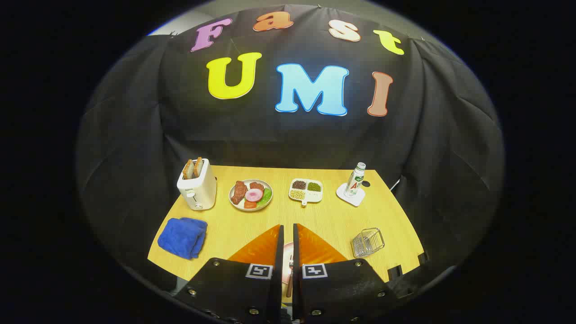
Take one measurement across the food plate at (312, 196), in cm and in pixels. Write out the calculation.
Actual span ≈ 16.0 cm
Edges: (288, 190), (322, 193)
Span in pixels = sqrt((322 - 288)^2 + (193 - 190)^2) = 34 px
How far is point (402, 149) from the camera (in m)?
0.81
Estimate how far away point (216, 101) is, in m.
0.58
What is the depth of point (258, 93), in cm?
59.1
